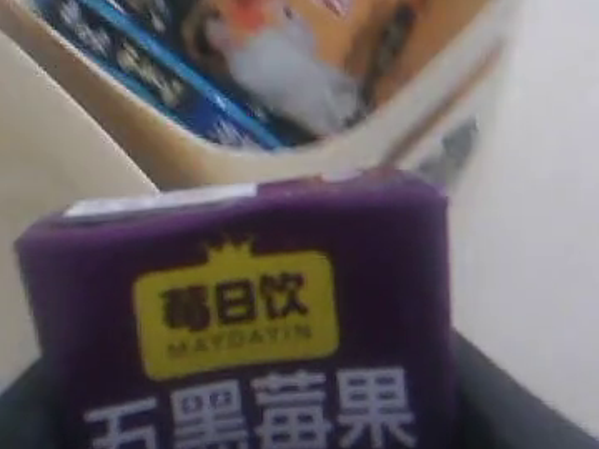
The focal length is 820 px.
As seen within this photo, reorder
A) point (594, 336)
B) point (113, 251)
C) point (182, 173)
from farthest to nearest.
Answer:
point (594, 336), point (182, 173), point (113, 251)

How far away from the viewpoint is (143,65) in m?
0.355

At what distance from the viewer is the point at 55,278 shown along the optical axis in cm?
8.9

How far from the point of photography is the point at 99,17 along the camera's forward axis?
13.37 inches

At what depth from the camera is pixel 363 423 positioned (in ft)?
0.304

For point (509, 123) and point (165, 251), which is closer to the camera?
point (165, 251)

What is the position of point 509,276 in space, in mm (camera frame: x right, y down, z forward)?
(101, 25, 402)

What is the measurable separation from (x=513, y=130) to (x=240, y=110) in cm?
15.8

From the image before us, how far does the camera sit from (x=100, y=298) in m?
0.089

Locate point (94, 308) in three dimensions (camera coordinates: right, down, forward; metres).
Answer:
(-0.023, 0.009, 0.089)

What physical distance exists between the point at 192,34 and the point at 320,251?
0.323 m

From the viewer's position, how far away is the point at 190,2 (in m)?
0.391

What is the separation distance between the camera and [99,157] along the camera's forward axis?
29.3 cm

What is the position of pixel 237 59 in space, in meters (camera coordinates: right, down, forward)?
(-0.029, -0.078, 0.382)

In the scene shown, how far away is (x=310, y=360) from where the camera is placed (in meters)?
0.091

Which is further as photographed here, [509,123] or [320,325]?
[509,123]

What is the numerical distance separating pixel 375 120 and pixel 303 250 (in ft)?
0.671

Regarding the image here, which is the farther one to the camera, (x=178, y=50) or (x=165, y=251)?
(x=178, y=50)

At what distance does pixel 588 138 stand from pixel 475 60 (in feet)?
0.469

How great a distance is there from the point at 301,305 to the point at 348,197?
0.013 metres

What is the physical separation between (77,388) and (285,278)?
0.028 m

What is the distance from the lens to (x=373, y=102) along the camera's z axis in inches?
14.64

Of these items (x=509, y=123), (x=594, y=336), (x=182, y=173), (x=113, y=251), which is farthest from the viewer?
(x=509, y=123)
